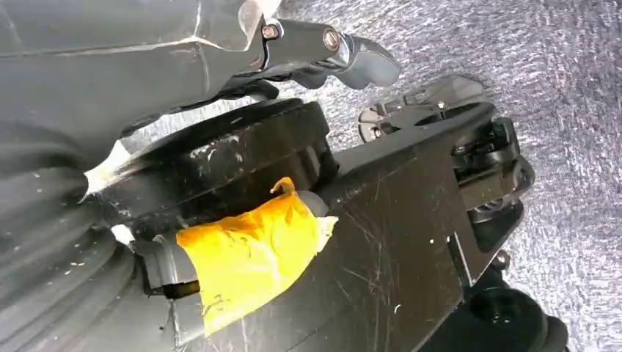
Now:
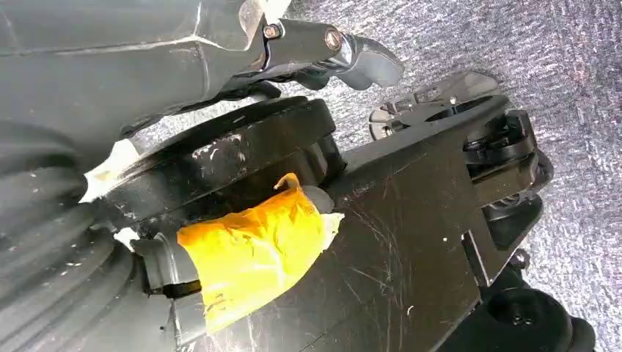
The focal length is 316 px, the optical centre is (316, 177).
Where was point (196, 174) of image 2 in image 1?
[194, 174]
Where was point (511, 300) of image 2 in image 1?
[491, 299]
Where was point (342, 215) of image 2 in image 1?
[336, 219]
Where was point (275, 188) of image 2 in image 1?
[271, 192]
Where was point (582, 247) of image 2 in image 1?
[558, 249]
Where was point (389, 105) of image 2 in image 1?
[379, 107]
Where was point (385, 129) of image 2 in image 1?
[374, 130]
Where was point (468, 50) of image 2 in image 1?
[456, 55]
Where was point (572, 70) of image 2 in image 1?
[554, 78]
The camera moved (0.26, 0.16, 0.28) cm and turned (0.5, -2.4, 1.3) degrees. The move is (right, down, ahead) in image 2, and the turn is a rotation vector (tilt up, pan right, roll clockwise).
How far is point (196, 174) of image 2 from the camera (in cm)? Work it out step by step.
In image 1: (194, 174)
Lens distortion: small
Without the rotation = (194, 174) rotated by (-0.5, 2.4, -1.3) degrees = (209, 179)
Parallax in x = 209 − 196 = 13 px
Pixels from centre = 209 − 316 = -107 px
Depth = (focal length × move right − pixels from centre × move ahead) ÷ parallax = (316 × 0.26 − (-107) × 0.28) ÷ 13 = (82.16 − (-29.96)) ÷ 13 = 112.12 ÷ 13 = 8.6 cm
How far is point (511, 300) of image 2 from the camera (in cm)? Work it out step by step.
In image 1: (491, 299)
Lens distortion: small
Without the rotation = (491, 299) rotated by (-0.5, 2.4, -1.3) degrees = (512, 301)
Parallax in x = 512 − 511 = 1 px, too small to triangulate
Depth by eye ≈ 22.8 cm
